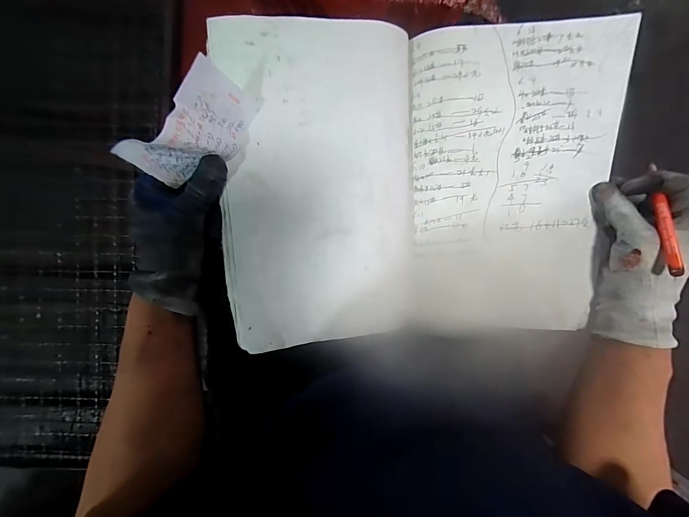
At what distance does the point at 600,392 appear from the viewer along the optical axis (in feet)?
1.00

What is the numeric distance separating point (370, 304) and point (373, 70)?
0.22 metres

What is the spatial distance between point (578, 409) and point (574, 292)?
0.372 ft

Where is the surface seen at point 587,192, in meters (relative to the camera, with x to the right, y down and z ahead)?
(0.239, -0.065, 0.322)

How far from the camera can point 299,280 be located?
12.26 inches

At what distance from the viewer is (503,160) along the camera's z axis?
0.33 m

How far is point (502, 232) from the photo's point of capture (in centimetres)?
33.7

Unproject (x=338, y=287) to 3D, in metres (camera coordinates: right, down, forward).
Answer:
(-0.006, 0.029, 0.322)

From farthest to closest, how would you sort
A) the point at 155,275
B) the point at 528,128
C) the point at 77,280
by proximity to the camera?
1. the point at 77,280
2. the point at 528,128
3. the point at 155,275

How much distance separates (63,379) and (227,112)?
31.55 inches

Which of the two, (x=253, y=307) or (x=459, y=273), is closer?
(x=253, y=307)

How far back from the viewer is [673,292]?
276 mm

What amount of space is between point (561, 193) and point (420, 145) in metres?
0.15

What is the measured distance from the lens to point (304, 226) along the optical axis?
0.31 metres

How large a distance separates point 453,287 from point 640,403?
7.27 inches

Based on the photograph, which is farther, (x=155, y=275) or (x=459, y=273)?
(x=459, y=273)

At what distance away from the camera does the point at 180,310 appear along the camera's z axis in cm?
29.3

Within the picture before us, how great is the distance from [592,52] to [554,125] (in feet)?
0.22

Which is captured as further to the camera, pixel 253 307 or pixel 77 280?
pixel 77 280

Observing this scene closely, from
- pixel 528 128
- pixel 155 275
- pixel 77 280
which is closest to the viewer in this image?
pixel 155 275

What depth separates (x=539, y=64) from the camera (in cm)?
30.6

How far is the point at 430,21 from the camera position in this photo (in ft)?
1.76

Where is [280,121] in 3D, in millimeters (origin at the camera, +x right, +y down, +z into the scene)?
(-57, -122, 291)
